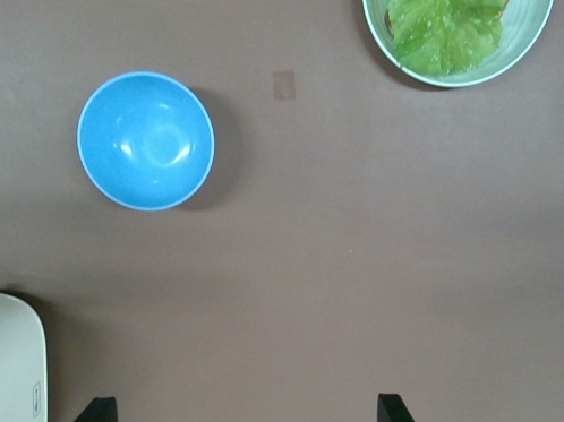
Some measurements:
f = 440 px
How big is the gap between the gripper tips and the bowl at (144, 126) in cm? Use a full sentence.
The separation between the fingertips and the bowl at (144, 126) measures 37.9 cm.
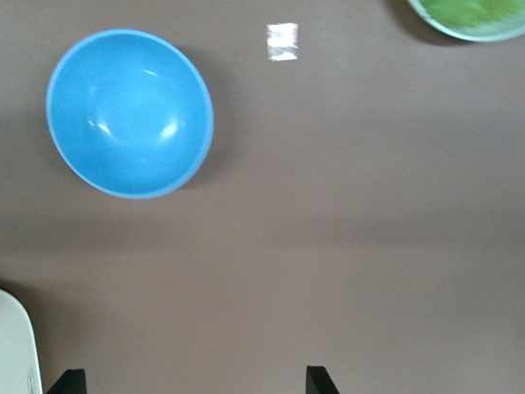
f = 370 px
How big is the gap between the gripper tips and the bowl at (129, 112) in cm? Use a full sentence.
The separation between the fingertips and the bowl at (129, 112) measures 26.4 cm.
